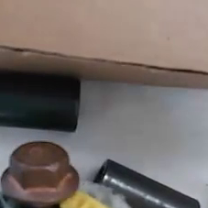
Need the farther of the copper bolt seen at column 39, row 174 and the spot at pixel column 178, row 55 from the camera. When the copper bolt seen at column 39, row 174 and the spot at pixel column 178, row 55 are compared by camera distance, the farther is the spot at pixel column 178, row 55.
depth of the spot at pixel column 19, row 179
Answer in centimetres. The camera sees the spot at pixel column 19, row 179 at a depth of 11 cm.
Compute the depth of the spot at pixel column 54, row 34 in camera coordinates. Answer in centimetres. The camera sees the spot at pixel column 54, row 34 at a depth of 15 cm.
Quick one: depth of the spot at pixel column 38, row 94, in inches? The spot at pixel column 38, row 94 sits 5 in from the camera.
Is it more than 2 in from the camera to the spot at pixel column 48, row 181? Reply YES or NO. YES.
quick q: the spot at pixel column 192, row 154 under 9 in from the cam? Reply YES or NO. YES.
